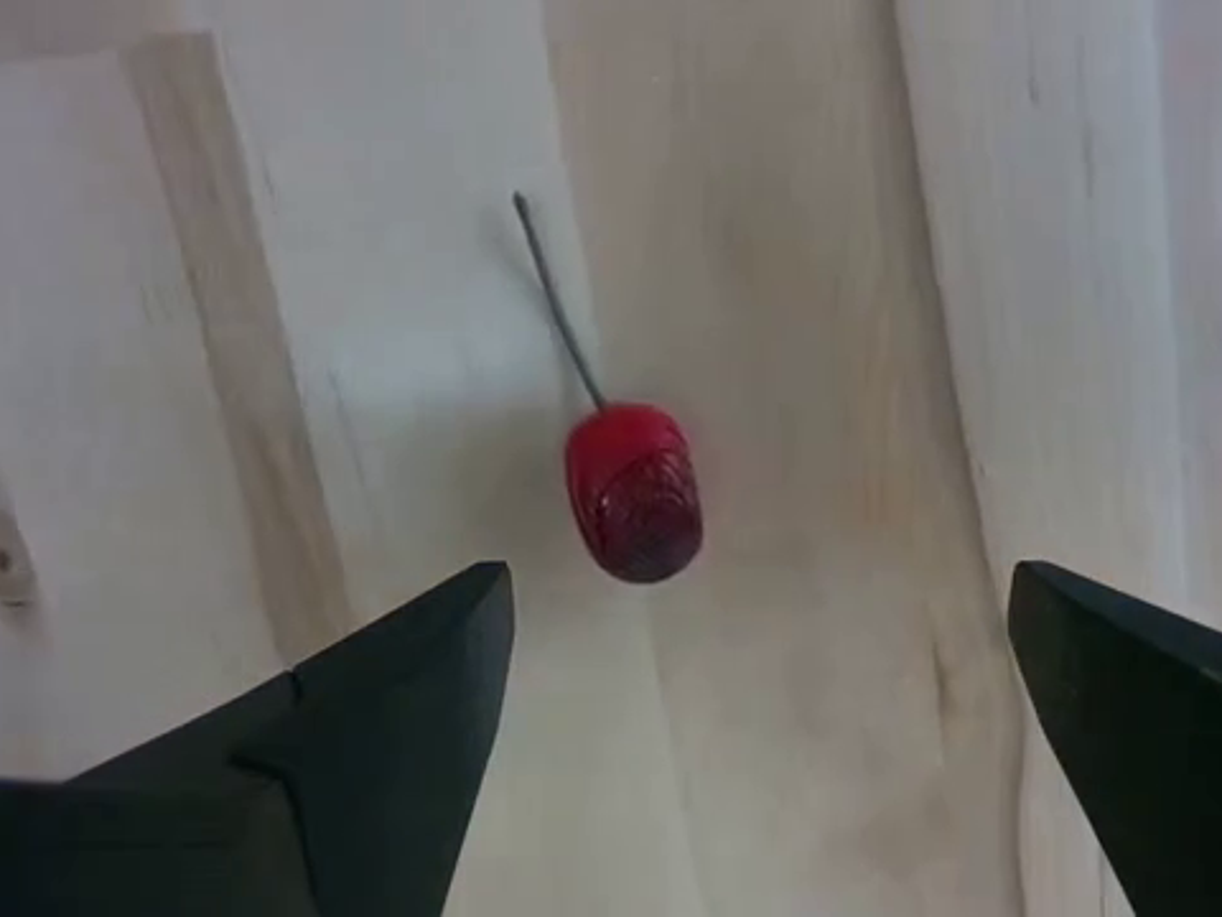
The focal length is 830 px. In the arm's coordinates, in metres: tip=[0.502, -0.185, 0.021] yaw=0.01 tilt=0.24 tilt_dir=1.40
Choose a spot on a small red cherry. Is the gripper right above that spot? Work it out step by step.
Small red cherry: pixel (637, 497)
Going straight down, the gripper lands at: (770, 558)
Offset right in the image ≈ -0.019 m
Offset up in the image ≈ 0.013 m
Image right, in the arm's axes = (cos(yaw), sin(yaw)) = (cos(0.01), sin(0.01)) = (1.000, 0.010)
Image up, in the arm's axes = (-sin(yaw), cos(yaw)) = (-0.010, 1.000)
Move = offset right · image right + offset up · image up = -0.019 · (1.000, 0.010) + 0.013 · (-0.010, 1.000) = (-0.019, 0.013) m
Target = tip + move = (0.502, -0.185) + (-0.019, 0.013) = (0.483, -0.172) m
Length of the move = √((-0.019)² + 0.013²) = 0.023 m
Lined up (within 0.02 m)? 0.023 ≥ 0.02, so no
